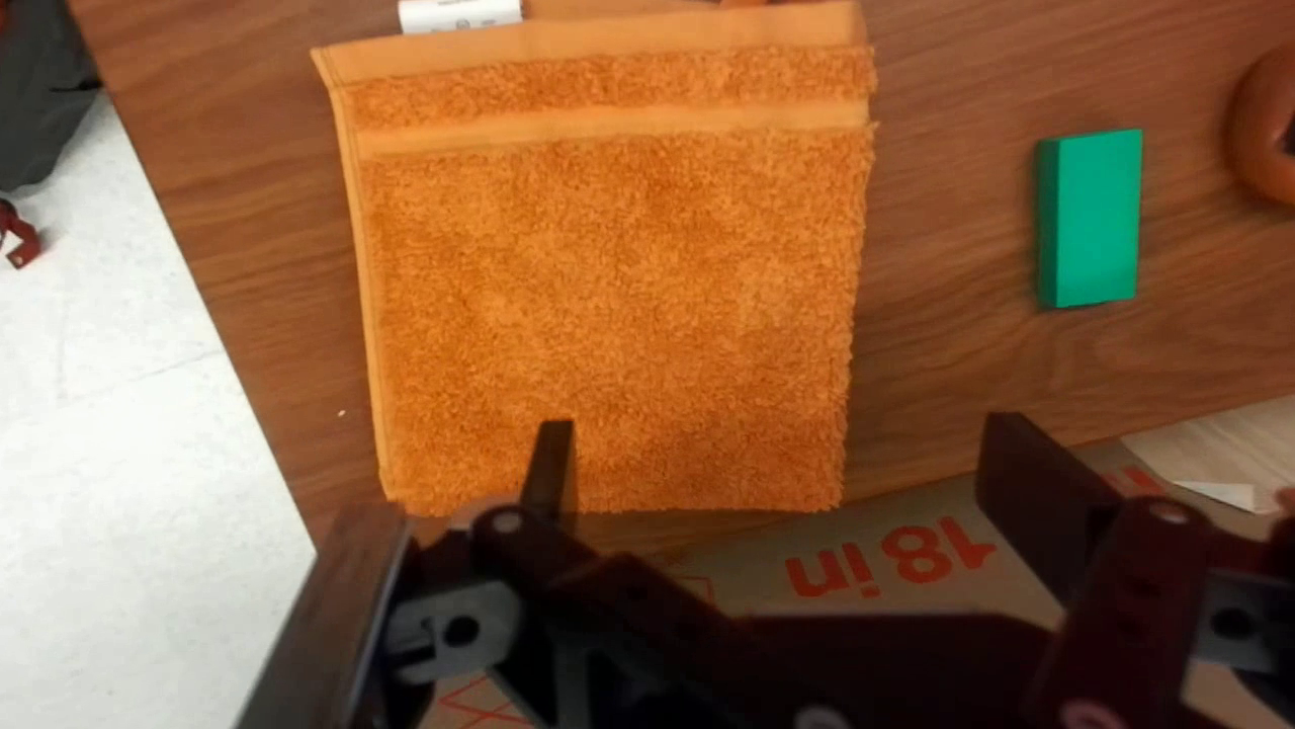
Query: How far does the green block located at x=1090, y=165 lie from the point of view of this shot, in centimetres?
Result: Measured from the camera, the green block located at x=1090, y=165 is 25.8 cm away.
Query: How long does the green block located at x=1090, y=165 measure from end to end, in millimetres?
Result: End to end, the green block located at x=1090, y=165 spans about 60 mm.
